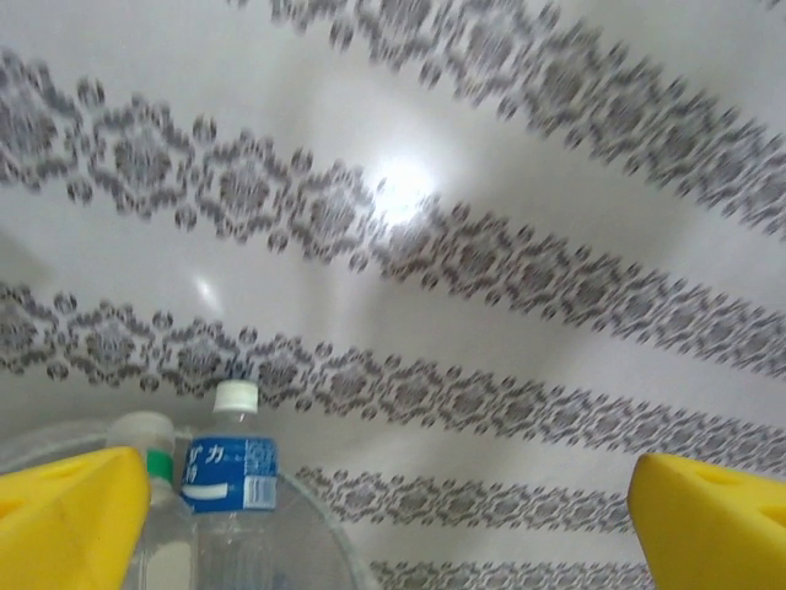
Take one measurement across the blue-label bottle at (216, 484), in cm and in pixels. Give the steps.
Actual span ≈ 6.0 cm
Edges: (182, 483), (275, 487)
Span in the image = √((275 − 182)² + (487 − 483)²) = 93 px
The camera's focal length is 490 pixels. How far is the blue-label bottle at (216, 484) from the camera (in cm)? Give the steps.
Distance from the camera = focal length × actual span ÷ span in the image = 490 × 6.0 ÷ 93 = 31.6 cm
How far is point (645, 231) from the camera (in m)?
0.400
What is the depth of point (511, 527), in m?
0.567
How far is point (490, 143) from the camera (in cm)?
33.1
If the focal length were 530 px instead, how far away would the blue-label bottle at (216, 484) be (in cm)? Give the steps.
Distance from the camera = focal length × actual span ÷ span in the image = 530 × 6.0 ÷ 93 = 34.2 cm
